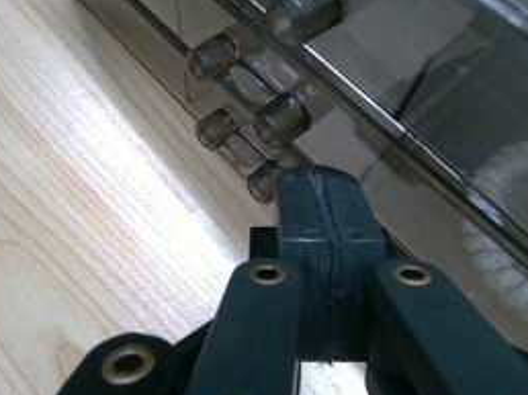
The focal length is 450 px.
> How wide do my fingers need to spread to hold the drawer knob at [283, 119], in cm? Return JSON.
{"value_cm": 1.1}
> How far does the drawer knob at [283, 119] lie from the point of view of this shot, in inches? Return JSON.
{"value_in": 3.6}
